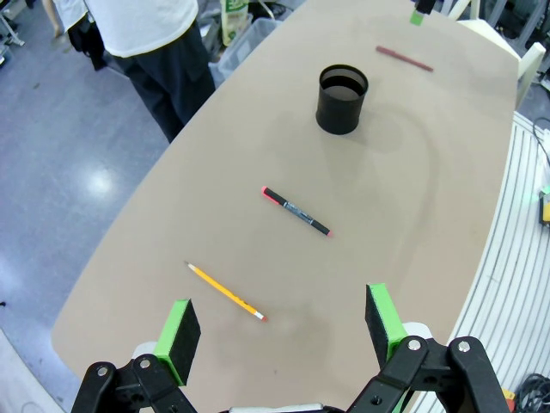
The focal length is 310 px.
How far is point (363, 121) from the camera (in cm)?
56.2
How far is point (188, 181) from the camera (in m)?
0.544
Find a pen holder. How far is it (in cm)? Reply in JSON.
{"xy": [342, 83], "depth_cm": 52.0}
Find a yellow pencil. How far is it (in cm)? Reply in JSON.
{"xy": [198, 271], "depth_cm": 48.3}
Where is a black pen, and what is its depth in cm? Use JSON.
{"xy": [273, 197], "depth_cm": 51.4}
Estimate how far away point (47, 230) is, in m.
1.585
